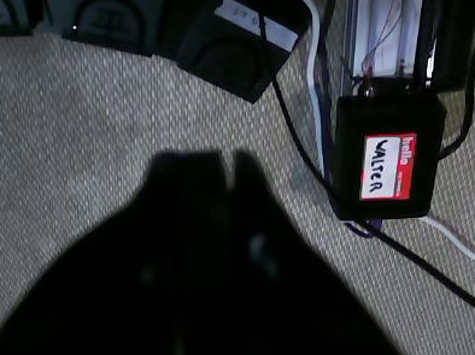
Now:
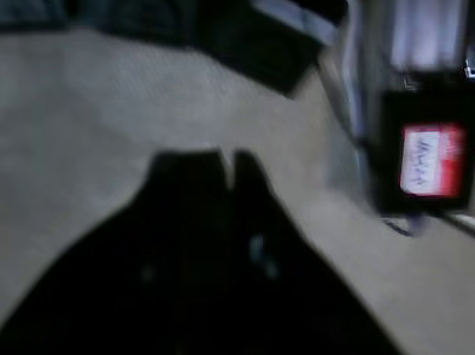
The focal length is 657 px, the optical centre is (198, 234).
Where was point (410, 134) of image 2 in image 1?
[370, 139]
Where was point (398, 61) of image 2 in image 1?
[358, 68]
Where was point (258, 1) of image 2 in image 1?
[221, 8]
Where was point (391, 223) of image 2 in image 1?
[352, 225]
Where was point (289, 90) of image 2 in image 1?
[251, 95]
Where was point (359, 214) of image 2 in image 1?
[322, 216]
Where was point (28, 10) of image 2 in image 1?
out of view
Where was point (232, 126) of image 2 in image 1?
[194, 130]
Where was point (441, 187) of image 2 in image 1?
[399, 190]
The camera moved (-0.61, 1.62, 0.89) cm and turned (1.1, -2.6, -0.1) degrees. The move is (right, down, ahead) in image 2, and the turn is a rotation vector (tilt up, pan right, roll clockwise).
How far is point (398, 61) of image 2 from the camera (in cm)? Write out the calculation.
In image 1: (358, 68)
Lens distortion: small
Corrected for the turn = (358, 68) rotated by (-1.1, 2.6, 0.1) degrees = (389, 80)
Shift in y = 80 - 61 = 19 px
Pixels from centre = 80 - 234 = -154 px
Depth = (focal length · move down - pixels from centre · move ahead) / shift = (657 · 1.62 - (-154) · 0.89) / 19 = (1064.34 - (-137.06)) / 19 = 1201.4 / 19 = 63.2 cm
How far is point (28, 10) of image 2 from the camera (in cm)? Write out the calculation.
In image 1: out of view, so can't triangulate
Estimated depth ≈ 62.6 cm
